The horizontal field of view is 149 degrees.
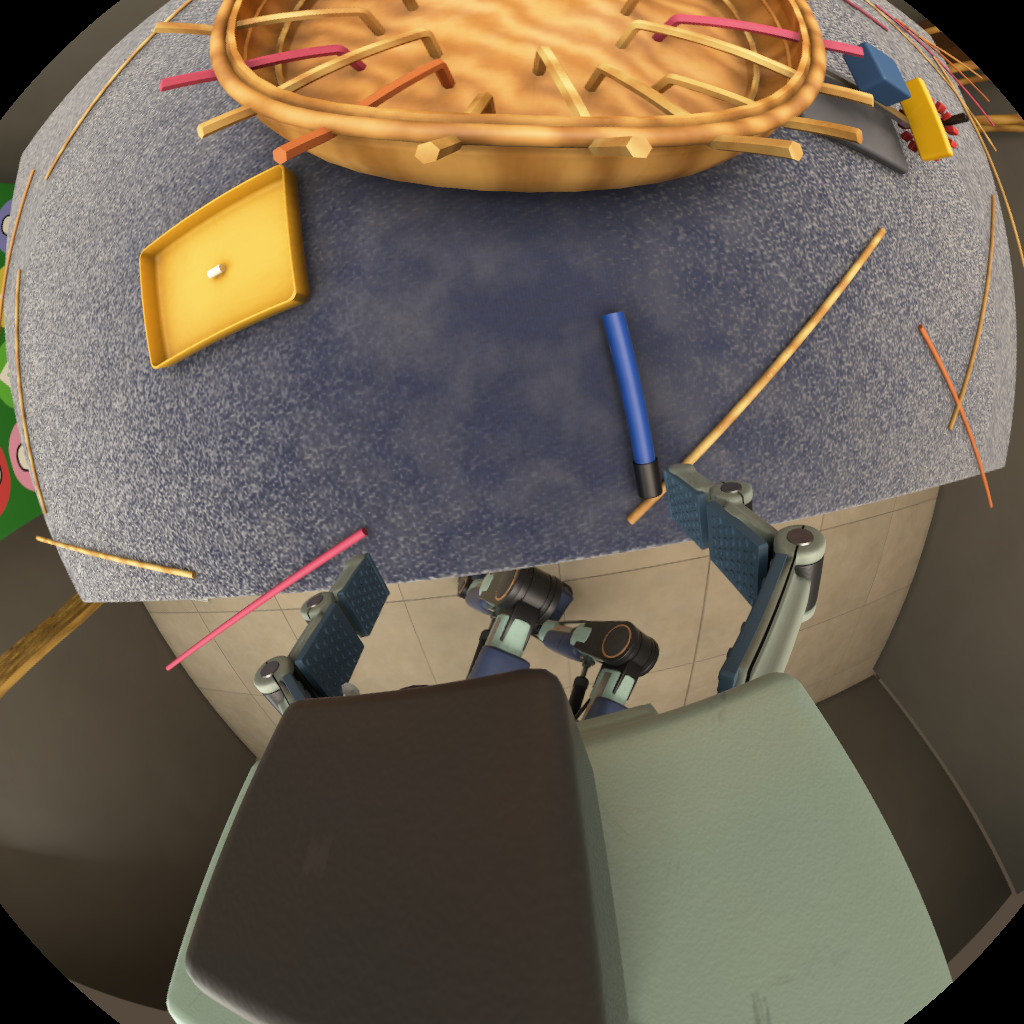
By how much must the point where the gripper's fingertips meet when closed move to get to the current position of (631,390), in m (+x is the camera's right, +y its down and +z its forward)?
(0.080, -0.095, 0.081)

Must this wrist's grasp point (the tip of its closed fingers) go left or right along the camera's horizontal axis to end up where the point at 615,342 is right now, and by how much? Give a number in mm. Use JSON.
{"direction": "right", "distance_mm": 68}

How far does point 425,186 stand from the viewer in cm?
20.4

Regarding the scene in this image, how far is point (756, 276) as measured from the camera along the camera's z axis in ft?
0.74

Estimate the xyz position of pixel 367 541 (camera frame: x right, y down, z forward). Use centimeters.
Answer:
(-12.3, 2.5, 31.6)

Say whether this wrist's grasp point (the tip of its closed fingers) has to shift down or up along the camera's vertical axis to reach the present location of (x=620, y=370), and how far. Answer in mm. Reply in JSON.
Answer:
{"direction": "up", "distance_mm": 108}

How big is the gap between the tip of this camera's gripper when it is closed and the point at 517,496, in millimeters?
131

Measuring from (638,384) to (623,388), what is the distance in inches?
0.44

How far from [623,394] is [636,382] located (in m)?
0.01

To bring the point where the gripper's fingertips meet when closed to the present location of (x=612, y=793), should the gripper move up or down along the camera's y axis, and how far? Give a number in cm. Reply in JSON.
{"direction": "down", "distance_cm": 2.2}

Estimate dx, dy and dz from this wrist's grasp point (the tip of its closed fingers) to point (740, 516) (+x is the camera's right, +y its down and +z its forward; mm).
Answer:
(69, -9, -64)

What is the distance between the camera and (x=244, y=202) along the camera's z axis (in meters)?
0.19

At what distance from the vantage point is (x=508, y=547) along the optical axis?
1.047 feet

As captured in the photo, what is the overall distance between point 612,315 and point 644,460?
0.350 feet

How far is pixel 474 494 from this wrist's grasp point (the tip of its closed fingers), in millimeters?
134

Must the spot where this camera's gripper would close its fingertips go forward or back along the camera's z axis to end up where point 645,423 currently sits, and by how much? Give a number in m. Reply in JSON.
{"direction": "forward", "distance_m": 0.090}

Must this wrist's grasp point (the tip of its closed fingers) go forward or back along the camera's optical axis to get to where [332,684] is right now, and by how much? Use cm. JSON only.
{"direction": "back", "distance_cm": 5.3}

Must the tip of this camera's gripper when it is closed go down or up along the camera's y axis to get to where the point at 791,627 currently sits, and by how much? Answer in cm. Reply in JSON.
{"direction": "down", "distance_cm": 1.7}

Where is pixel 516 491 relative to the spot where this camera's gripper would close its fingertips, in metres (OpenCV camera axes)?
(0.001, -0.026, 0.128)

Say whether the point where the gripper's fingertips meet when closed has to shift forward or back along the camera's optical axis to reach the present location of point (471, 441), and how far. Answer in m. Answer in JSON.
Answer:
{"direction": "forward", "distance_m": 0.111}
